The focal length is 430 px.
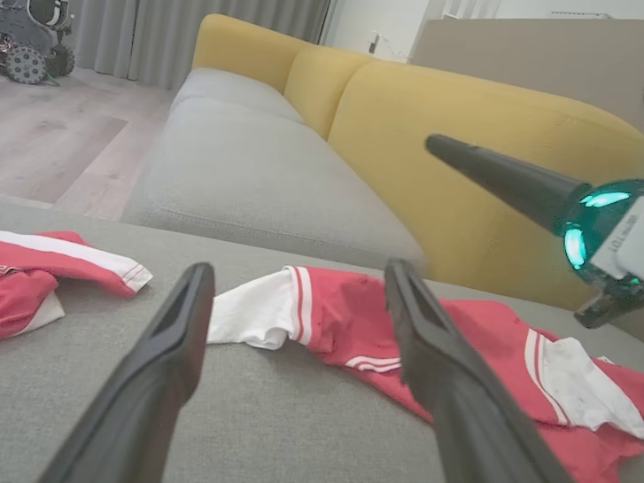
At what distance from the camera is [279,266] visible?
51.6cm

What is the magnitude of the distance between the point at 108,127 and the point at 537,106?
1941 mm

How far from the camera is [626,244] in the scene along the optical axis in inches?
6.27

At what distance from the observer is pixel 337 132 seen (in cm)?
163.9

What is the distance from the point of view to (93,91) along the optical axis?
2.641 metres

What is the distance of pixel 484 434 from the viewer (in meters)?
0.064

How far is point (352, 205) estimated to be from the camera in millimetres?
905

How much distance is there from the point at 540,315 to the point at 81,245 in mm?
615

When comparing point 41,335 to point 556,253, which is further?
point 556,253

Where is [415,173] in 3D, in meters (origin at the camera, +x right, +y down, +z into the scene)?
(0.220, -0.161, 1.034)

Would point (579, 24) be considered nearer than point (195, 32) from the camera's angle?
Yes

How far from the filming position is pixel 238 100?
1.699 m

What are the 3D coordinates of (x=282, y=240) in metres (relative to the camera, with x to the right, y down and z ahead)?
(-0.067, -0.002, 0.722)

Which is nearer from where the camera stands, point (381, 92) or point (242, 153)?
point (242, 153)

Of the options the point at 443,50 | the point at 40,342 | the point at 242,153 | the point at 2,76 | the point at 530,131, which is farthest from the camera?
the point at 2,76

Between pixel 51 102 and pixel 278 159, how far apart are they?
1786 millimetres

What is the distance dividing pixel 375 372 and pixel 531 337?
0.754 ft

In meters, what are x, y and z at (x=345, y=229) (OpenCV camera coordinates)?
(0.041, -0.023, 0.790)

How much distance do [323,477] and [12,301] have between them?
0.801ft

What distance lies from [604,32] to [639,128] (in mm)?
275

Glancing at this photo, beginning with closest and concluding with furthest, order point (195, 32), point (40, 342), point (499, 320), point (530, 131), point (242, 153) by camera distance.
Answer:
point (40, 342)
point (499, 320)
point (530, 131)
point (242, 153)
point (195, 32)

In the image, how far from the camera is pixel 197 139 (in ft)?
3.233

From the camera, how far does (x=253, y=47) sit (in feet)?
8.791
